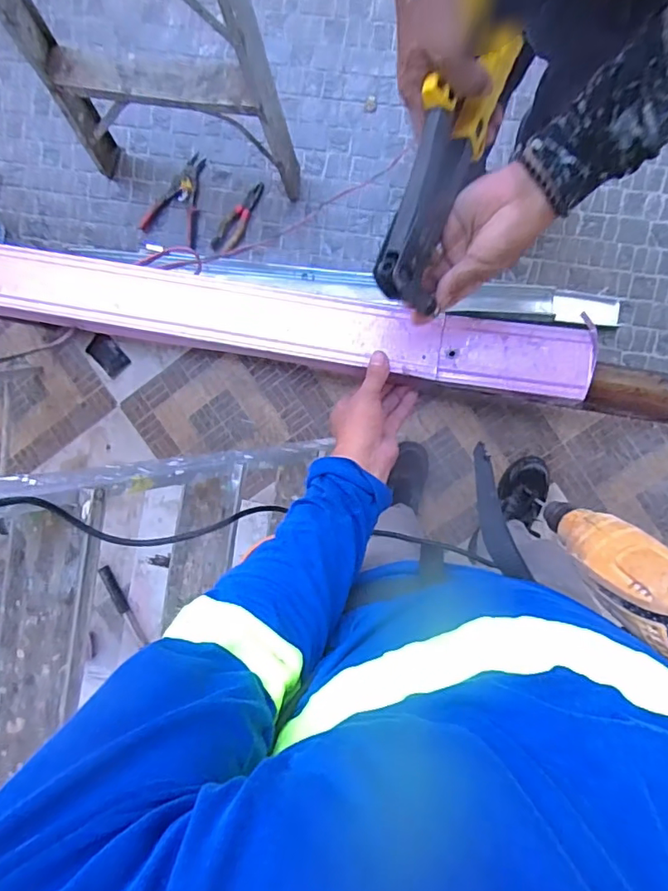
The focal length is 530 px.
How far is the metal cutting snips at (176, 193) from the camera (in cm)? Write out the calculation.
Edges: (205, 158), (143, 233)
Actual size parallel to the image plane ~ 25.0 cm
Size in pixels = sqrt((205 - 143)**2 + (233 - 158)**2) = 97 px
Distance from the camera = focal length * actual size / size in pixels = 530 * 25.0 / 97 = 136.6 cm
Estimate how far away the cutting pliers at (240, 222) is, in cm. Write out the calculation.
Edges: (258, 183), (221, 255)
Actual size parallel to the image plane ~ 20.4 cm
Size in pixels = sqrt((258 - 221)**2 + (255 - 183)**2) = 81 px
Distance from the camera = focal length * actual size / size in pixels = 530 * 20.4 / 81 = 133.5 cm
